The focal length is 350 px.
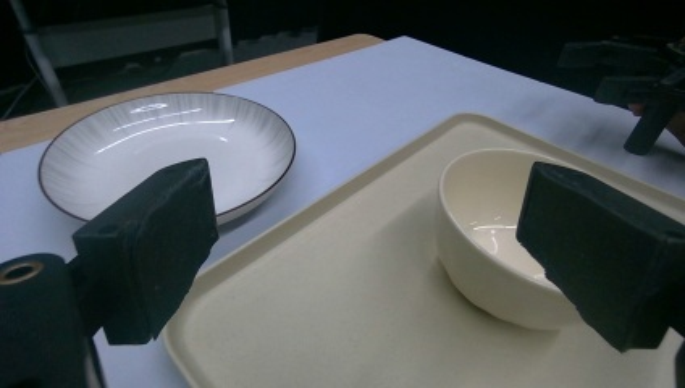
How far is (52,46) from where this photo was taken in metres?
1.283

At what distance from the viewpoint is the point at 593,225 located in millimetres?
72

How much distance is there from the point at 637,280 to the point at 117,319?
0.095 meters

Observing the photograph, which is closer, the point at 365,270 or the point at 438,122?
the point at 365,270

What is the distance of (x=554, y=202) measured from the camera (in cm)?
8.2

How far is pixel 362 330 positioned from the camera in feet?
0.664

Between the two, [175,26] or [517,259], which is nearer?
[517,259]

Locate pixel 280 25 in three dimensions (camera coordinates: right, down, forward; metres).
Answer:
(-0.405, -1.098, 2.269)

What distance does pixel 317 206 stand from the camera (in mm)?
264

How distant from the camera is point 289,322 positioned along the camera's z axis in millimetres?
202

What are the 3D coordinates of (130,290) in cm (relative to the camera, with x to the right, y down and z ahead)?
(-3.7, 1.7, 6.1)

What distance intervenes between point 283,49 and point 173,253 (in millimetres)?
2355

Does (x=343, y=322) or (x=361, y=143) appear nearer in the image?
(x=343, y=322)

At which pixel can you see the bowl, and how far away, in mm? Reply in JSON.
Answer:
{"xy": [493, 235], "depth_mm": 266}

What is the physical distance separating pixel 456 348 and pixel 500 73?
18.77 inches

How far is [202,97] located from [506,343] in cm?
32.0

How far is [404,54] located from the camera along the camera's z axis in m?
0.570

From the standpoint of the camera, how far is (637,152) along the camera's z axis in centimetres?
38.8
